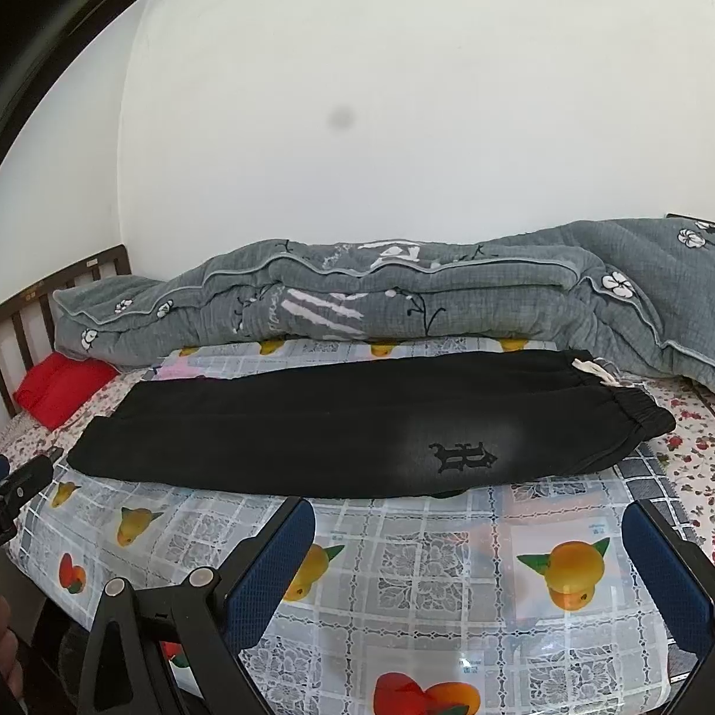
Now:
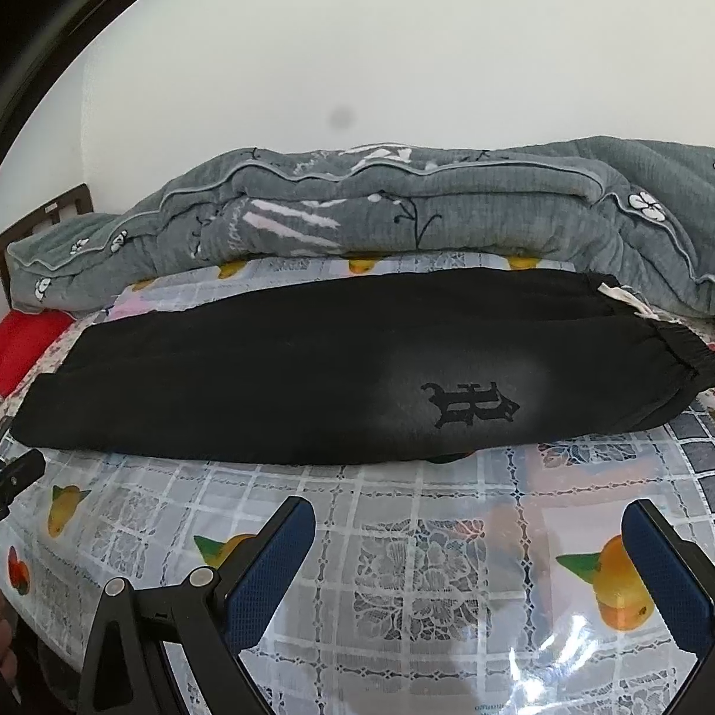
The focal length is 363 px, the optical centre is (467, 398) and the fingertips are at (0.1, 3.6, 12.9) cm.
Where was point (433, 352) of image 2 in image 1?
[438, 421]
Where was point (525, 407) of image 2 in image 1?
[502, 458]
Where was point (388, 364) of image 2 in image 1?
[404, 430]
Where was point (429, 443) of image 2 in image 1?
[433, 484]
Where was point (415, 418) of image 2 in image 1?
[424, 467]
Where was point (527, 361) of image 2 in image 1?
[507, 426]
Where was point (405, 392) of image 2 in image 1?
[417, 450]
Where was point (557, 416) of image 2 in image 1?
[526, 463]
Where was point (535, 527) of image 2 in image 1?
[504, 537]
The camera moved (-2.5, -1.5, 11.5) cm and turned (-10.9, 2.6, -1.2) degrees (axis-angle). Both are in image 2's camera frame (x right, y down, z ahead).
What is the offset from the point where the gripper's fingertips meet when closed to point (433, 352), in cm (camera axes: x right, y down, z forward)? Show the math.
Same point in image 1: (438, 421)
Lens distortion: small
Without the rotation = (438, 421) rotated by (10.9, -2.6, 1.2) degrees = (421, 351)
Shift in x = 421 - 433 = -12 px
Pixels from centre = 421 - 467 = -46 px
Depth = (focal length * move right - pixels from centre * move ahead) / shift = (363 * (-2.5) - (-46) * 11.5) / (-12) = (-907.5 - (-529)) / (-12) = -378.5 / (-12) = 31.5 cm
Right of the camera = (x - centre x) * depth / focal length = (433 - 467) * 31.5 / 363 = -3.0 cm
Down from the camera = (y - centre y) * depth / focal length = (352 - 398) * 31.5 / 363 = -4.0 cm
From the fingertips = (right, down, depth) - fingertips = (-3.0, -4.0, 31.5) - (0.1, 3.6, 12.9) = (-3.1, -7.6, 18.6) cm
Would closing now pinch that exact spot? no
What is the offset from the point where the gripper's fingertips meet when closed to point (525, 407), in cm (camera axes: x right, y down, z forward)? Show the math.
Same point in image 1: (502, 458)
Lens distortion: small
Without the rotation = (502, 458) rotated by (10.9, -2.6, 1.2) degrees = (485, 389)
Shift in x = 485 - 525 = -40 px
Pixels from centre = 485 - 467 = 18 px
Depth = (focal length * move right - pixels from centre * move ahead) / shift = (363 * (-2.5) - 18 * 11.5) / (-40) = (-907.5 - 207) / (-40) = -1114.5 / (-40) = 27.9 cm
Right of the camera = (x - centre x) * depth / focal length = (525 - 467) * 27.9 / 363 = 4.5 cm
Down from the camera = (y - centre y) * depth / focal length = (407 - 398) * 27.9 / 363 = 0.7 cm
From the fingertips = (right, down, depth) - fingertips = (4.5, 0.7, 27.9) - (0.1, 3.6, 12.9) = (4.4, -2.9, 15.0) cm
Would closing now pinch that exact spot? no
